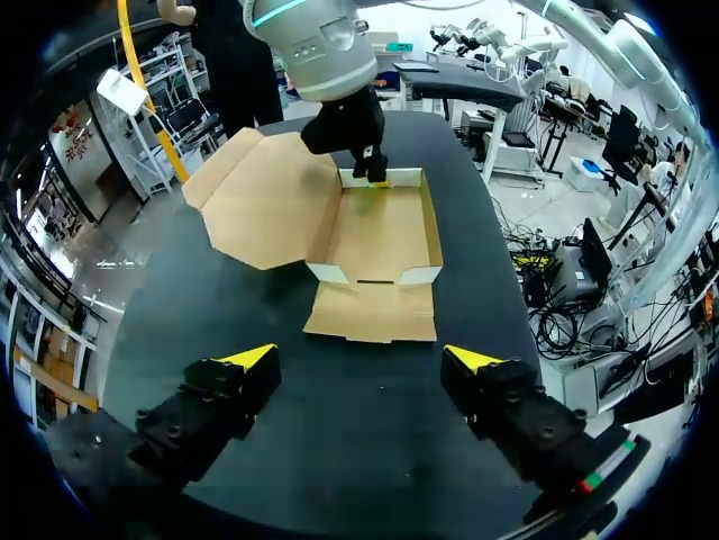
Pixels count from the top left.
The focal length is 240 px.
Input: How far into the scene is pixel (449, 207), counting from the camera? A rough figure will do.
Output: It's about 14 inches away.
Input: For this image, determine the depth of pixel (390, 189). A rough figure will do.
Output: It's 15 inches away.
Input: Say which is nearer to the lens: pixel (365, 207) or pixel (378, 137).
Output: pixel (378, 137)
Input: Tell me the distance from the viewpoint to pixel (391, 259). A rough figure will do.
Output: Roughly 12 inches.
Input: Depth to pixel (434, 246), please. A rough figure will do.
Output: That's 11 inches.
